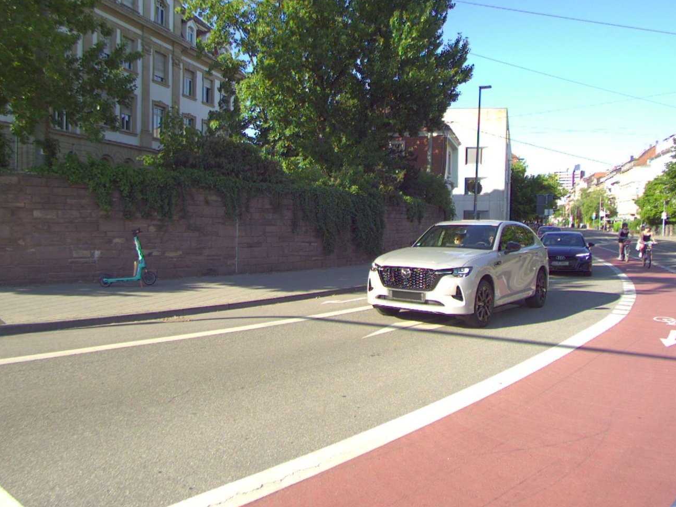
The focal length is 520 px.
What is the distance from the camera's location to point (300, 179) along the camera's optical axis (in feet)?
57.1

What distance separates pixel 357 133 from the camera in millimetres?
24425

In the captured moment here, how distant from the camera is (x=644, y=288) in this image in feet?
45.1

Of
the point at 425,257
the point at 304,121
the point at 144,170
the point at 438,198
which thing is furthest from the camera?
the point at 438,198

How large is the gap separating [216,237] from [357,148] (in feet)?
37.1

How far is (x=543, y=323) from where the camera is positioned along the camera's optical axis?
28.3 ft

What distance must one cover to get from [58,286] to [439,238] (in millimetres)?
7928

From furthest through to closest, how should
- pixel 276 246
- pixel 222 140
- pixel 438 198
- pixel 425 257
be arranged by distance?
pixel 438 198 → pixel 276 246 → pixel 222 140 → pixel 425 257

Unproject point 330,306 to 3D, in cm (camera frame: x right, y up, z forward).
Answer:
(-17, -97, 1003)

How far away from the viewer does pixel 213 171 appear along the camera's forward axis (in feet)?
45.0

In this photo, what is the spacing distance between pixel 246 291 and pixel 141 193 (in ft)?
11.5

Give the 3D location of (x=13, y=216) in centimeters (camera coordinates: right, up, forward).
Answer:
(-687, 74, 1038)

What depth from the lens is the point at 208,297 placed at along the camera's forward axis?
1016 centimetres

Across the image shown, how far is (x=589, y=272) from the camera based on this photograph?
17.9 m

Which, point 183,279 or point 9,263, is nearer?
point 9,263

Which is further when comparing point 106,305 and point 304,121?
point 304,121

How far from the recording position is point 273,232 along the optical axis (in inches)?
587

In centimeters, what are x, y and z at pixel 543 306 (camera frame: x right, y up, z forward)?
(390, -96, 1050)

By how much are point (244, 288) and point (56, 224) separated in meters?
4.35

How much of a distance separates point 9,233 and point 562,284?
13.5m

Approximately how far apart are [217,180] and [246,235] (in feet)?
5.66

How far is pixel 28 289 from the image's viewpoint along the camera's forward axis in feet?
32.5

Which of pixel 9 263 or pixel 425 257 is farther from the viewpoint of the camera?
pixel 9 263
